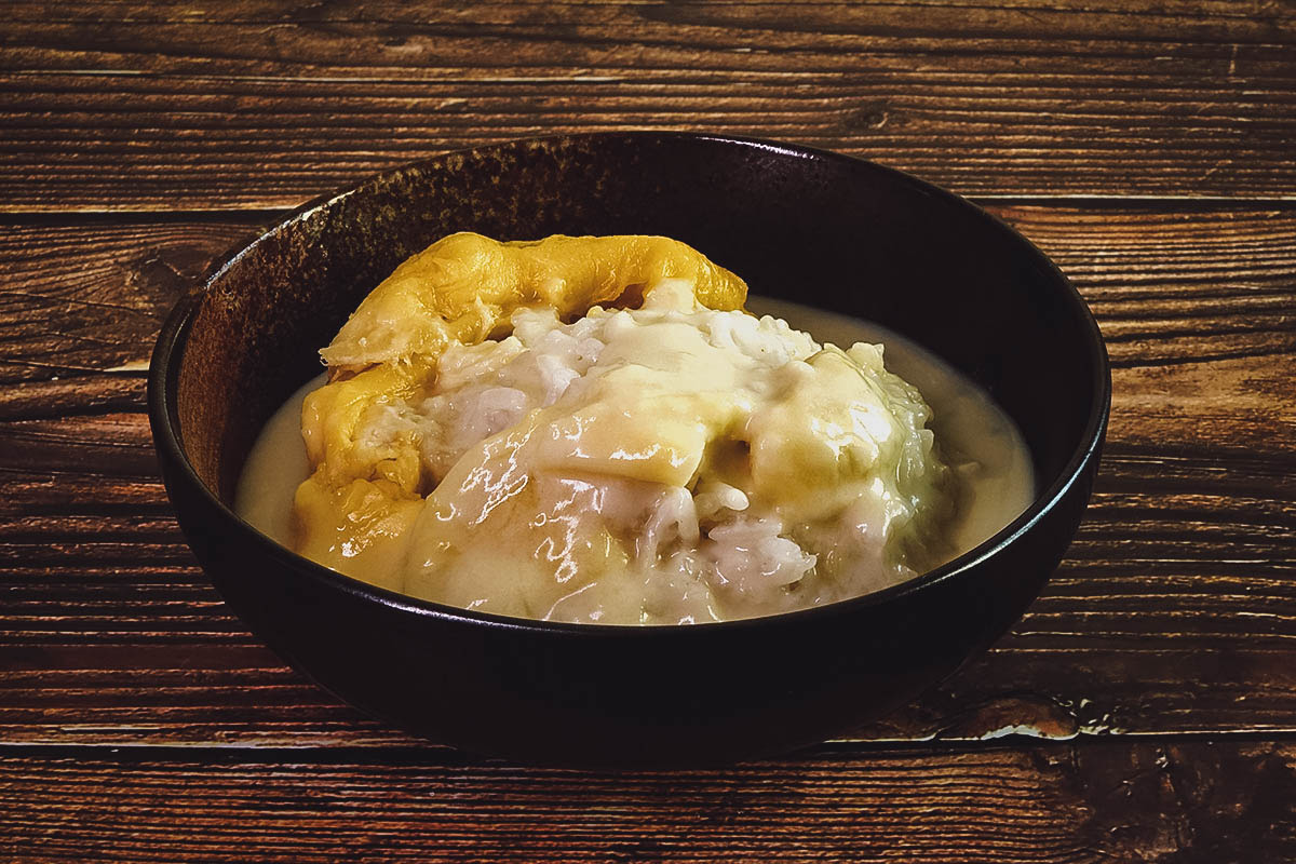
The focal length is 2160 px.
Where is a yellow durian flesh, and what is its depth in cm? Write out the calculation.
Position in the image: (407, 358)
Edges: (294, 505), (663, 238)
Span in the image = sqrt((663 - 294)**2 + (505 - 238)**2) = 455 px
Actual span ~ 8.1 cm
Depth = focal length * actual span / span in the image = 2160 * 8.1 / 455 = 38.5 cm
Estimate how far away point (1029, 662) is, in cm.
39.4
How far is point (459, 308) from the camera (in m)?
0.391
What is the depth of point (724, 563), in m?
0.344
